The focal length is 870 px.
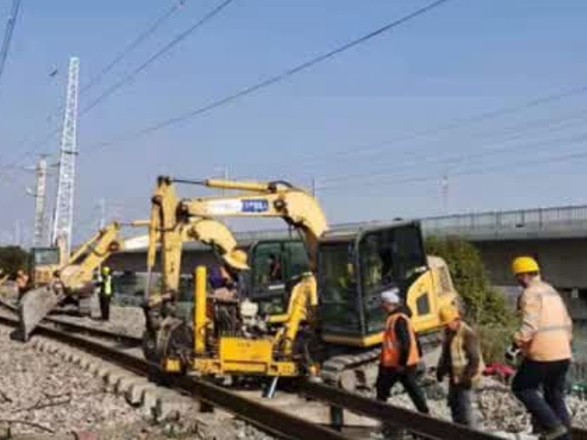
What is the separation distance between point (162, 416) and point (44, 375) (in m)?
4.73

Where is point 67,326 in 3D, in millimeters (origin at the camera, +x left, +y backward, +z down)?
(6567, -24964, 3101)

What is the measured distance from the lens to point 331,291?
44.2ft

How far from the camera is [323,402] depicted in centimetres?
1127

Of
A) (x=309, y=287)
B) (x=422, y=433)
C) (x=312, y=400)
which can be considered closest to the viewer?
(x=422, y=433)

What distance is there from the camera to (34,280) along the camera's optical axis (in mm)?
37184

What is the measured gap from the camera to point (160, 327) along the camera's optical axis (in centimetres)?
1326

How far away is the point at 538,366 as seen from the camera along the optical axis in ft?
26.6

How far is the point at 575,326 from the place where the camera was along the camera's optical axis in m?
35.2

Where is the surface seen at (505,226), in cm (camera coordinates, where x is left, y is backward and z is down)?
(-881, -3708, 27)

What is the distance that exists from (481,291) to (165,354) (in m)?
13.4

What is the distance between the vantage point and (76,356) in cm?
1623

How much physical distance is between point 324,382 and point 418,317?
6.23 feet

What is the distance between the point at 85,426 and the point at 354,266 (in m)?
5.01

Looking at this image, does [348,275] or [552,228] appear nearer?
[348,275]

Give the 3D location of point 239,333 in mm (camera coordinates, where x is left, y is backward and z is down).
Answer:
(817, -13127, 1704)

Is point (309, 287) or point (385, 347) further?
point (309, 287)

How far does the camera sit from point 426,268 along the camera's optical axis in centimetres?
1396

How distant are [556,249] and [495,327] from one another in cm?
1390

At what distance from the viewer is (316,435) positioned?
8472 millimetres

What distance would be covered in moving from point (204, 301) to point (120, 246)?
10740 millimetres

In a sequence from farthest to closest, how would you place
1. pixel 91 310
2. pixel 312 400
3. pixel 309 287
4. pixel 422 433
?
pixel 91 310
pixel 309 287
pixel 312 400
pixel 422 433
